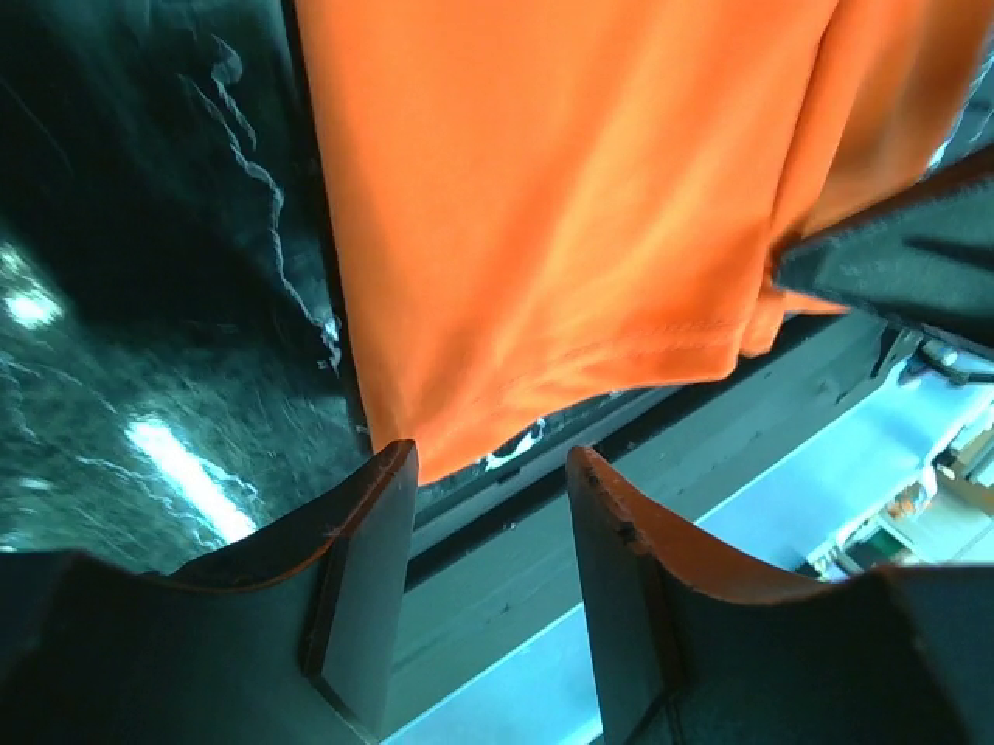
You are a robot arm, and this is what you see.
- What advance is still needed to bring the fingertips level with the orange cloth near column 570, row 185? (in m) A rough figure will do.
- Approximately 0.04 m
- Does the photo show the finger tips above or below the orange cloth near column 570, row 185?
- Below
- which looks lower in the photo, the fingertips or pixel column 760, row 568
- Pixel column 760, row 568
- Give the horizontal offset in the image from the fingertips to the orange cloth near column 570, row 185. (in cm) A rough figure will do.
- Right: 2 cm
